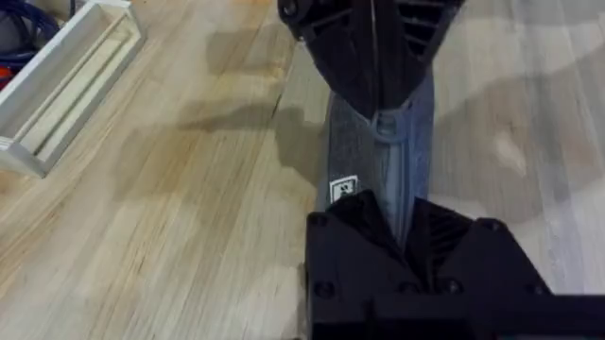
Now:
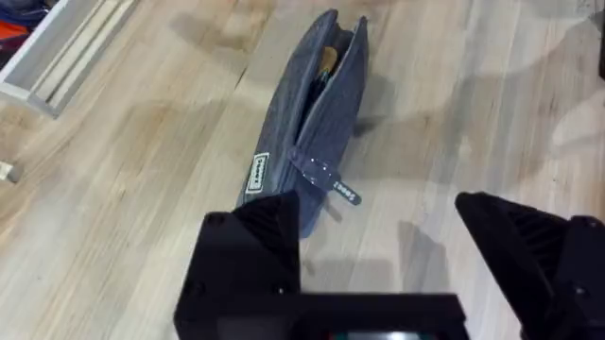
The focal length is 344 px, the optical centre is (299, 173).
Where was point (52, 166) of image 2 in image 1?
[39, 238]
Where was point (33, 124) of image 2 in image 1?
[14, 186]
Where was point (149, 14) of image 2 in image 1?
[158, 51]
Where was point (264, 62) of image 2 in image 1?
[301, 86]
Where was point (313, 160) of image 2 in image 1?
moved
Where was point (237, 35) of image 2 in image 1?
[264, 62]
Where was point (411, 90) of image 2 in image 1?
[480, 96]
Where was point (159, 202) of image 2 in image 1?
[193, 268]
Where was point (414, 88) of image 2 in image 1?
[482, 94]
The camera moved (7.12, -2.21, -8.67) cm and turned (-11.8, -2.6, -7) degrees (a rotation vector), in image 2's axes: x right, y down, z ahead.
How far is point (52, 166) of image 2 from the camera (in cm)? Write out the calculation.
Same point in image 1: (39, 238)
Lens distortion: small
With the camera's turn undone = (39, 238) rotated by (11.8, 2.6, 7) degrees = (63, 136)
Parallax in y = 136 - 166 = -30 px
Pixels from centre = 136 - 173 = -37 px
Depth = (focal length * move down - pixels from centre * move ahead) / parallax = (344 * (-2.21) - (-37) * (-8.67)) / (-30) = (-760.24 - 320.79) / (-30) = -1081.03 / (-30) = 36.0 cm
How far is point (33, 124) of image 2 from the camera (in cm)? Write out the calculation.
Same point in image 1: (14, 186)
Lens distortion: small
With the camera's turn undone = (14, 186) rotated by (11.8, 2.6, 7) degrees = (38, 82)
Parallax in y = 82 - 124 = -42 px
Pixels from centre = 82 - 173 = -91 px
Depth = (focal length * move down - pixels from centre * move ahead) / parallax = (344 * (-2.21) - (-91) * (-8.67)) / (-42) = (-760.24 - 788.97) / (-42) = -1549.21 / (-42) = 36.9 cm
